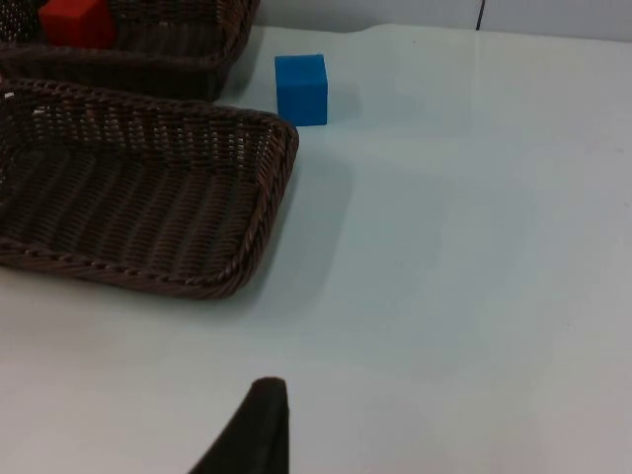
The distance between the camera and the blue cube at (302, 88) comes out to 571 millimetres.
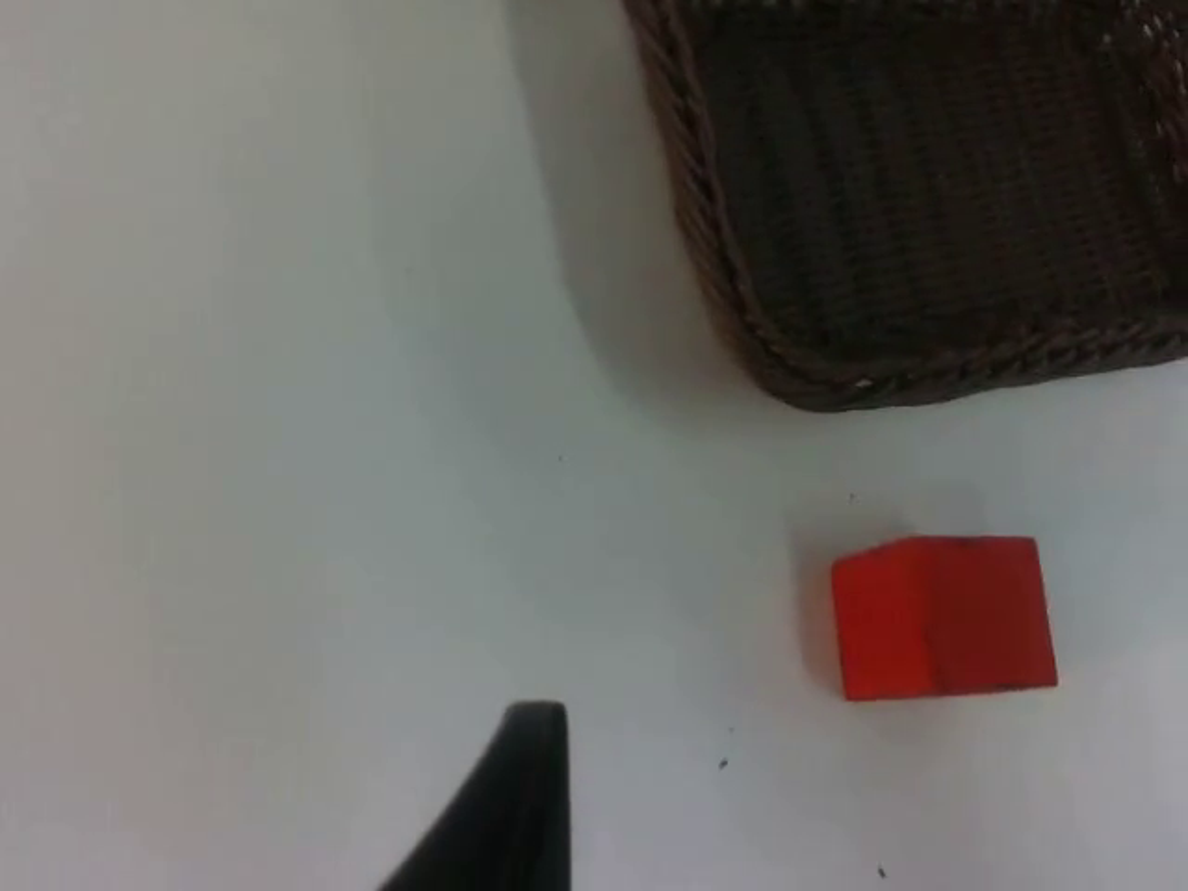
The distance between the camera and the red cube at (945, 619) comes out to 351 millimetres.
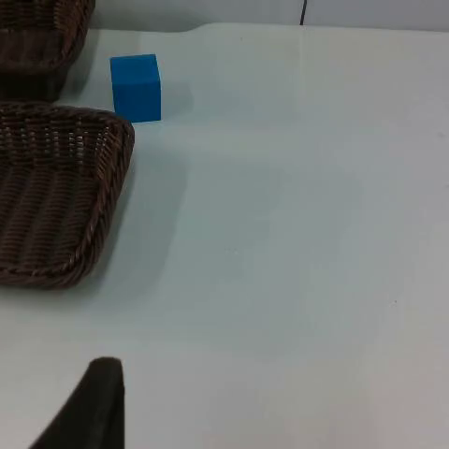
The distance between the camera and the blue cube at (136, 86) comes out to 571 millimetres.
